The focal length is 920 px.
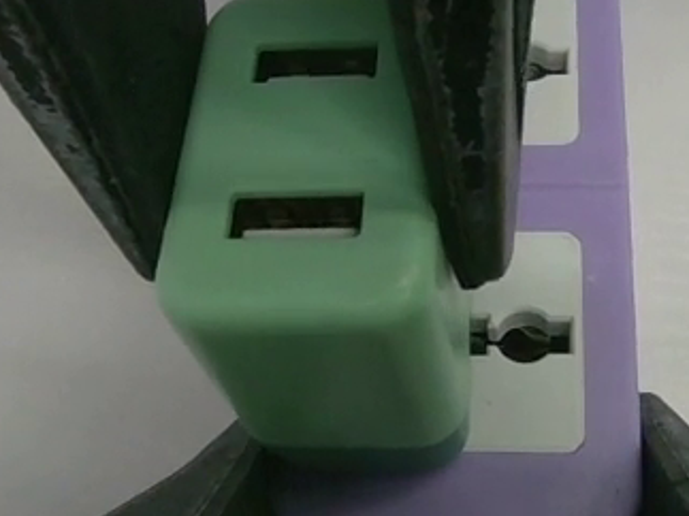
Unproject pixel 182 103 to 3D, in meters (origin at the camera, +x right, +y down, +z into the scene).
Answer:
(-0.016, -0.015, 0.095)

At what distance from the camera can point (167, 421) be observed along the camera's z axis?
0.178m

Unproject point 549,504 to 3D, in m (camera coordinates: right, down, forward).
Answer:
(0.026, 0.031, 0.113)

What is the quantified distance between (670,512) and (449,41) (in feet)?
0.212

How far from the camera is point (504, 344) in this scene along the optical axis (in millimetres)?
125

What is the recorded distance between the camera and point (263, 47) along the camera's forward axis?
95 mm

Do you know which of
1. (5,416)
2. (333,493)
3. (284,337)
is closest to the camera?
(284,337)

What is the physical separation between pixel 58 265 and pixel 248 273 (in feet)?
0.416

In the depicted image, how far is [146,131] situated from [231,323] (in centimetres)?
1.9

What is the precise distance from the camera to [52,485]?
0.176 metres

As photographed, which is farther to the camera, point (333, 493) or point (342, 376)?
point (333, 493)

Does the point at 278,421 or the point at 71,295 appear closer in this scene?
the point at 278,421

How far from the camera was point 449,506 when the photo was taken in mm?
114

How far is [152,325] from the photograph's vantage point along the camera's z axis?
0.620 feet

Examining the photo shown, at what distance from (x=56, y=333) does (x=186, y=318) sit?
0.116 meters

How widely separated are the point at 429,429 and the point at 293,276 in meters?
0.030

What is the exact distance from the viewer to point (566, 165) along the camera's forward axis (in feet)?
0.444

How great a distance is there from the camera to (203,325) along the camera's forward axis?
8.4 cm

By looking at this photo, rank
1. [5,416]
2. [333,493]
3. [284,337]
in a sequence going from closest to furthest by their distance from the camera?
[284,337] < [333,493] < [5,416]

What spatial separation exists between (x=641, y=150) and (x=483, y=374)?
0.302ft

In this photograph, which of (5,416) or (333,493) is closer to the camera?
(333,493)

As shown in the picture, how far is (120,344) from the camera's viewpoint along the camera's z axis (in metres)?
0.188

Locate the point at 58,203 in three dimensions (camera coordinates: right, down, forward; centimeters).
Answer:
(-6.0, -1.1, 20.8)
